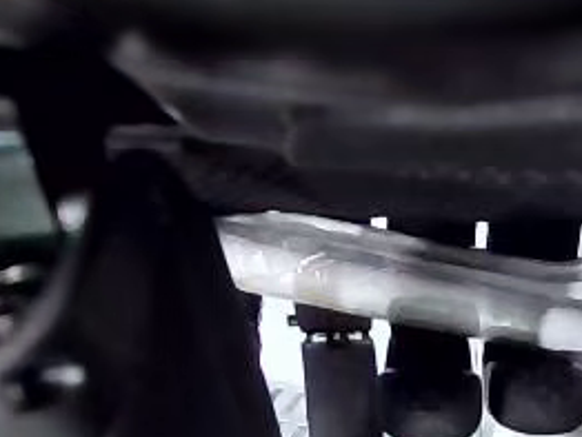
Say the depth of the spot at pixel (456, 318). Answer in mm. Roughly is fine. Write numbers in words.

Ninety-eight millimetres.

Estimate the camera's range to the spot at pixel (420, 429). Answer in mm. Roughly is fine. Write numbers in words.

One hundred ten millimetres.

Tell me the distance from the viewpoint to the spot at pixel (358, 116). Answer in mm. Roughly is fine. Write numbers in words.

Fifty-nine millimetres.

